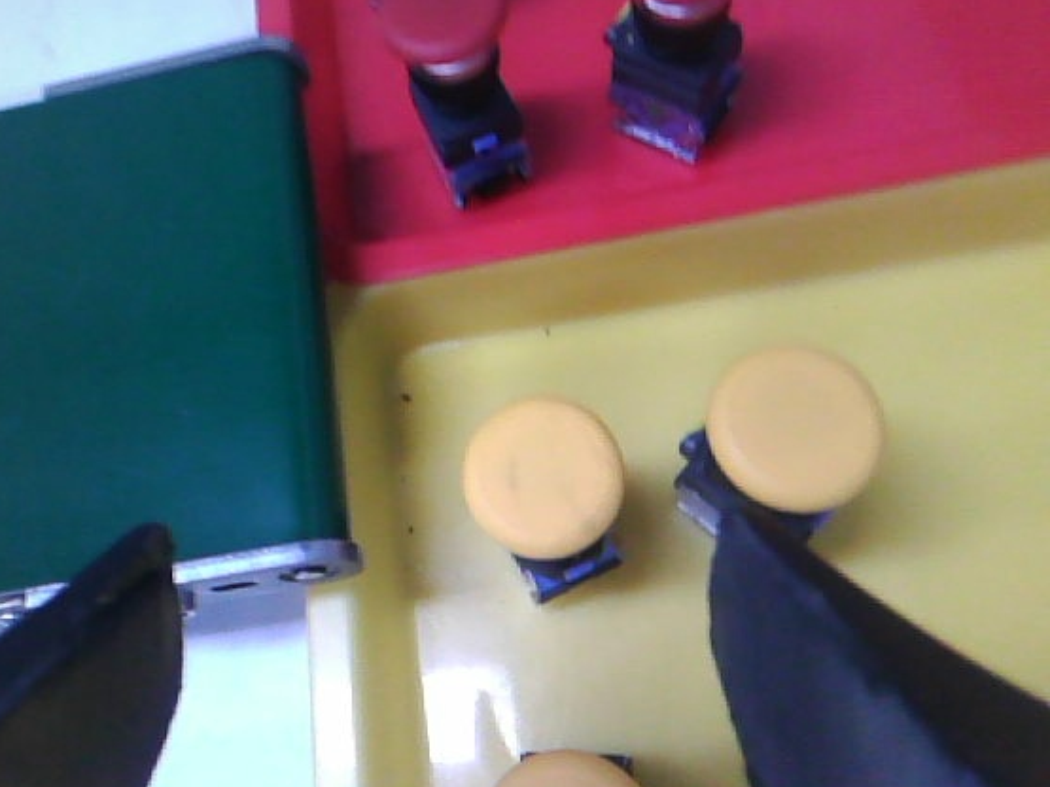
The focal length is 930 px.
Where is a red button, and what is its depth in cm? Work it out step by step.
Pixel: (441, 6)
Edge pixels: (381, 10), (506, 10)
Size in the image = 506 − 381 = 125 px
Physical size ≈ 3.7 cm
Depth = focal length × physical size ÷ size in the image = 930 × 3.7 ÷ 125 = 27.5 cm
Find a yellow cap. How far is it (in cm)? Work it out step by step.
Pixel: (543, 473)
Edge pixels: (543, 398), (543, 559)
Size in the image = 559 − 398 = 161 px
Physical size ≈ 3.7 cm
Depth = focal length × physical size ÷ size in the image = 930 × 3.7 ÷ 161 = 21.4 cm
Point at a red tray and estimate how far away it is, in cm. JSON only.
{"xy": [895, 19], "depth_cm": 33.2}
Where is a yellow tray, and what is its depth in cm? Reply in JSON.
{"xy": [447, 676], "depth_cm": 27.1}
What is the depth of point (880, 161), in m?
0.276
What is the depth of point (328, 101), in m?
0.346
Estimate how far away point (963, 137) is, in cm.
27.5
